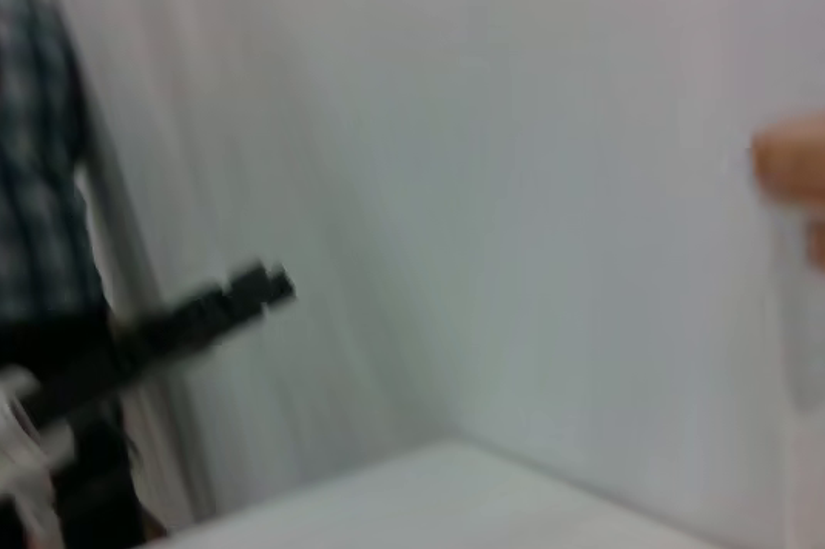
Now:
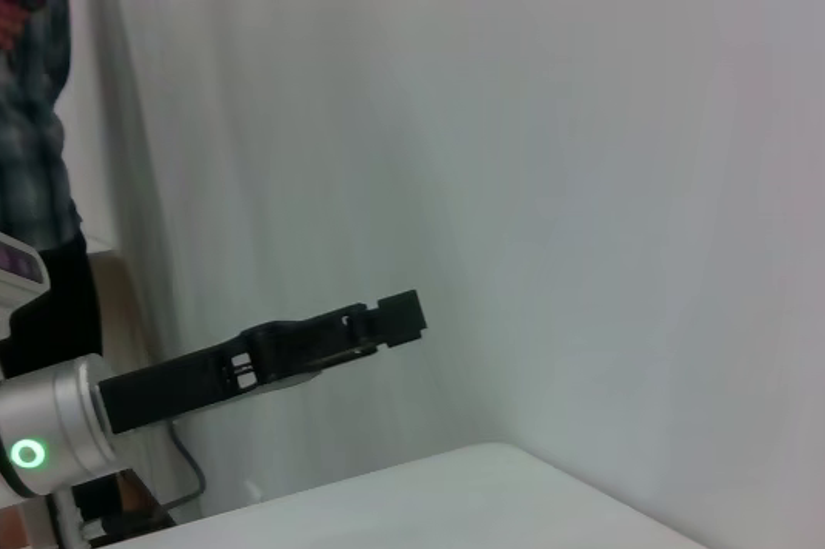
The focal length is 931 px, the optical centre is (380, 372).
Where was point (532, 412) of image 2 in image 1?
[471, 403]
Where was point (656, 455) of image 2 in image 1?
[572, 427]
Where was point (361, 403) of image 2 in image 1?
[331, 416]
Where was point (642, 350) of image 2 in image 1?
[547, 335]
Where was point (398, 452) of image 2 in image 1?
[368, 457]
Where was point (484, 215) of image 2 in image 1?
[407, 230]
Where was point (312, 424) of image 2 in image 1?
[292, 443]
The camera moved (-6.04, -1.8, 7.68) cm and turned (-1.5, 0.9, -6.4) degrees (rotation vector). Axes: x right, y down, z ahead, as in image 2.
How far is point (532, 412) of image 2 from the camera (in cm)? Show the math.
Match in image 1: (471, 403)
Lens distortion: small
Without the rotation = (471, 403) rotated by (1.5, -0.9, 6.4) degrees = (454, 388)
Shift in x = 454 − 532 = -78 px
Pixels from centre = 454 − 380 = 74 px
Depth = (focal length × move right − pixels from centre × move ahead) ÷ shift = (931 × (-6.04) − 74 × 7.68) ÷ (-78) = (-5623.24 − 568.32) ÷ (-78) = -6191.56 ÷ (-78) = 79.4 cm
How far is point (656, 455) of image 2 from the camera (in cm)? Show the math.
Match in image 1: (572, 427)
Lens distortion: small
Without the rotation = (572, 427) rotated by (1.5, -0.9, 6.4) degrees = (551, 423)
Shift in x = 551 − 656 = -105 px
Pixels from centre = 551 − 380 = 171 px
Depth = (focal length × move right − pixels from centre × move ahead) ÷ shift = (931 × (-6.04) − 171 × 7.68) ÷ (-105) = (-5623.24 − 1313.28) ÷ (-105) = -6936.52 ÷ (-105) = 66.1 cm
